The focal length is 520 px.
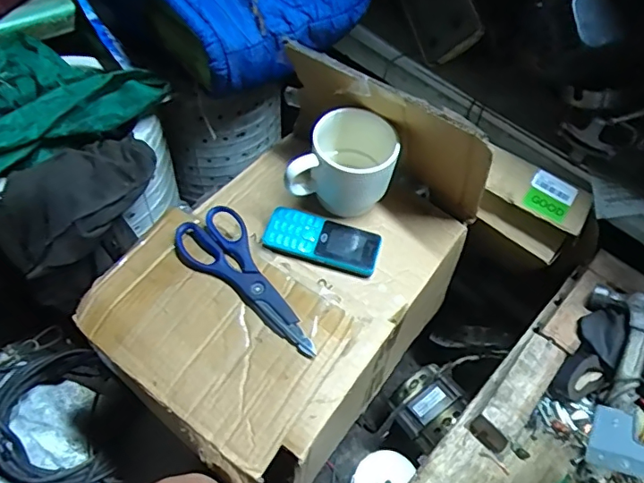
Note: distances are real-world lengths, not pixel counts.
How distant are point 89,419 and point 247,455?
1.274 feet

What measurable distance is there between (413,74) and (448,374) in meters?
0.456

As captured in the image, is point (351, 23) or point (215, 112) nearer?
point (351, 23)

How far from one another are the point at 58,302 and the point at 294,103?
43.8cm

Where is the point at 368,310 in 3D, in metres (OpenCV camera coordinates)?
(0.049, 0.074, 0.551)

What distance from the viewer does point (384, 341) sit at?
53.4 cm

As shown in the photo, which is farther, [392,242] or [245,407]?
[392,242]

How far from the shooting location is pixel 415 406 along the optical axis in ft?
2.501

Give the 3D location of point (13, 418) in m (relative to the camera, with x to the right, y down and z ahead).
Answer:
(-0.410, 0.235, 0.688)

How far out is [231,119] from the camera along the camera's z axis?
2.723 ft

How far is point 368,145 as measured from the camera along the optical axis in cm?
62.3

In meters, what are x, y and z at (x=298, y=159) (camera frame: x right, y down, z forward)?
(-0.025, -0.085, 0.540)

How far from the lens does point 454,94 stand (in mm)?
708

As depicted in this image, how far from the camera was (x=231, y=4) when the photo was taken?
59.1 centimetres

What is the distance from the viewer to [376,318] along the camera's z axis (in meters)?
0.547

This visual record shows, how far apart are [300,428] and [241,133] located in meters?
0.539

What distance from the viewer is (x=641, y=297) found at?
56.0 centimetres

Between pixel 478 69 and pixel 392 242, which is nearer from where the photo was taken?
pixel 392 242

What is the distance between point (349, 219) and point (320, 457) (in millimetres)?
297

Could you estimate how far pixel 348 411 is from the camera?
648 millimetres

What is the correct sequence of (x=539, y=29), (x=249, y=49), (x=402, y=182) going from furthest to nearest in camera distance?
(x=402, y=182), (x=249, y=49), (x=539, y=29)

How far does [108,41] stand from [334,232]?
44.4cm

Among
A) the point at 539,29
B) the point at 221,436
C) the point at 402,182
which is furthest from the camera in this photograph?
the point at 402,182
